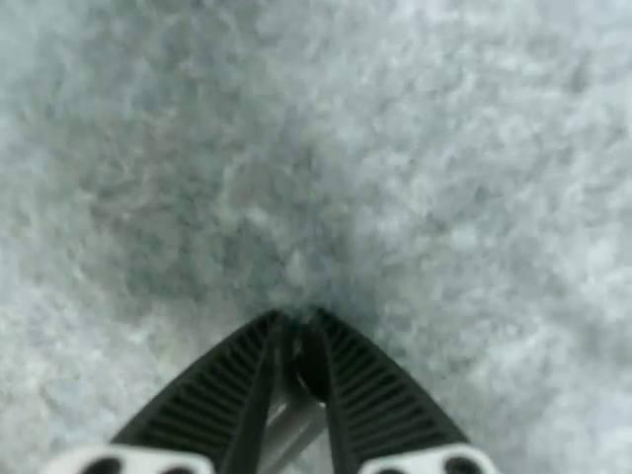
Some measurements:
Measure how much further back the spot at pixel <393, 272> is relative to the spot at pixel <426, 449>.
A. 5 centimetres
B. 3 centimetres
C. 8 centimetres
A
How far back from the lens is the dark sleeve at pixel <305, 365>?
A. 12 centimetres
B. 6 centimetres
A
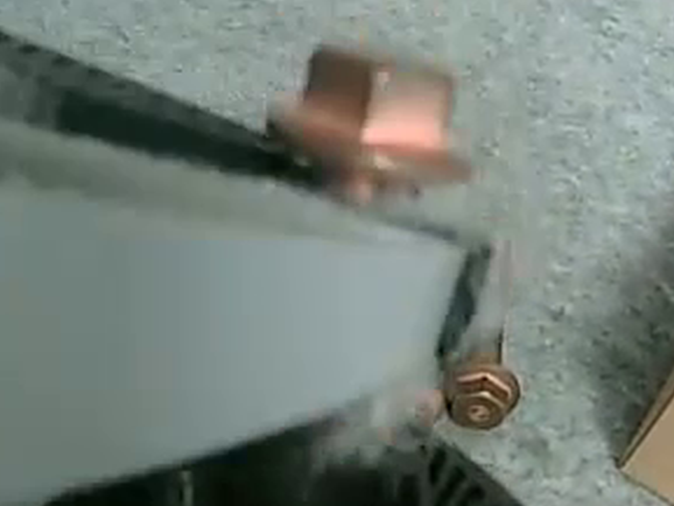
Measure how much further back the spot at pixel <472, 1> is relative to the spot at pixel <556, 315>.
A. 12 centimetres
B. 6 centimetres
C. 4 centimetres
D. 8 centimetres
A
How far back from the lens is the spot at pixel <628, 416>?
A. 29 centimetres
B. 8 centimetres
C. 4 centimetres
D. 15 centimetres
A
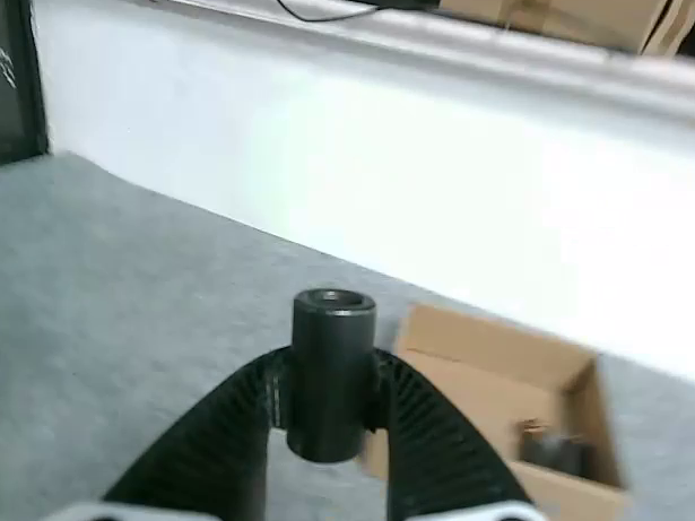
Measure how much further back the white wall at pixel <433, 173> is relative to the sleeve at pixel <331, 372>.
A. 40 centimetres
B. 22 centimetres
A
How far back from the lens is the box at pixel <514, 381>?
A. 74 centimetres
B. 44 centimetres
B
